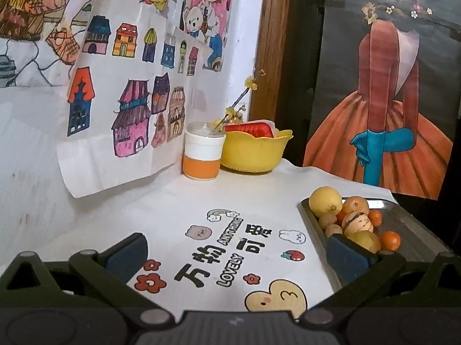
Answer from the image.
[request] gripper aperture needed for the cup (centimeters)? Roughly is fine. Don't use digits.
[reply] Eight centimetres.
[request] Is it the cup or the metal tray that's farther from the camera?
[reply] The cup.
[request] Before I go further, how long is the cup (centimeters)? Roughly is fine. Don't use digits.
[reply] Twelve centimetres.
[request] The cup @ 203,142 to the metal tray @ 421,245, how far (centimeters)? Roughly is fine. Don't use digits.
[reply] Forty-four centimetres.
